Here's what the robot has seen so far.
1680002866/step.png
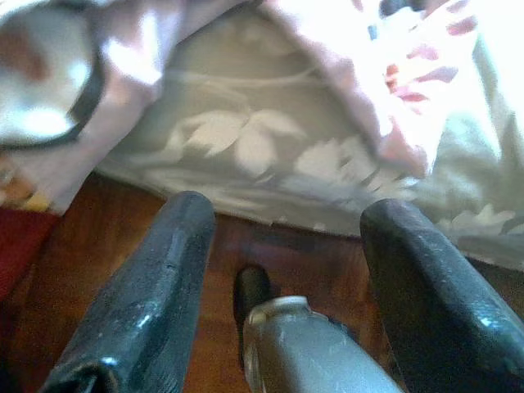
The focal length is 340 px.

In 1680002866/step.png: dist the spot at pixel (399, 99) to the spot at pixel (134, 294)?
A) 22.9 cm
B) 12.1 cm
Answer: A)
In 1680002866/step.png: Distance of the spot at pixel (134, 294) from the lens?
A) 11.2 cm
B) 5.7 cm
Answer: B)
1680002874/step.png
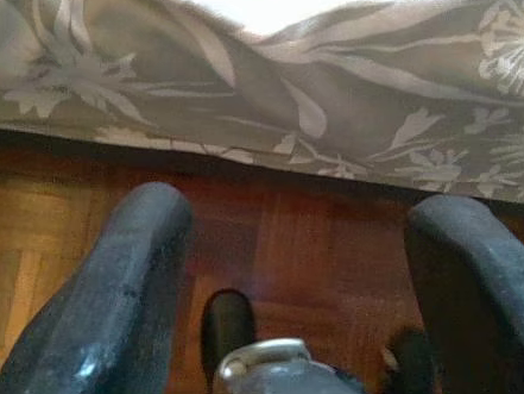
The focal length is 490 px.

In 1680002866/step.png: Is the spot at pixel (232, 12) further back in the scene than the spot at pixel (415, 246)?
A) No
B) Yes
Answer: B)
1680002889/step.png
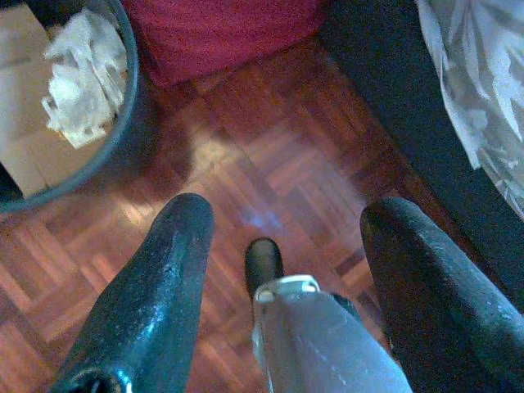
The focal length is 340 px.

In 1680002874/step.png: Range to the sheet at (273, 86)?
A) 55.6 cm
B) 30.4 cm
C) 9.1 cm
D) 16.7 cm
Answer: B)
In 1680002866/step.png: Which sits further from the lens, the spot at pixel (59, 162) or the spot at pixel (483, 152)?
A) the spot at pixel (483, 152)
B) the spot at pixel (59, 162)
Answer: A)
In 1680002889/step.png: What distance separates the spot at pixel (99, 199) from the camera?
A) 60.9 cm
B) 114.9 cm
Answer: A)
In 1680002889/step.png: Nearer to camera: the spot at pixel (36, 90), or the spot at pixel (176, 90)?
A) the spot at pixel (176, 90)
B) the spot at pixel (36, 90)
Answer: B)
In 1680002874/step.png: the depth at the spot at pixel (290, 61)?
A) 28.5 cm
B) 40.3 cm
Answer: A)
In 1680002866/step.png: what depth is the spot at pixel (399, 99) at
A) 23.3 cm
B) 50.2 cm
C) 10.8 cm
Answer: A)
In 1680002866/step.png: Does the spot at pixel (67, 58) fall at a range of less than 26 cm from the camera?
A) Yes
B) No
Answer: A)
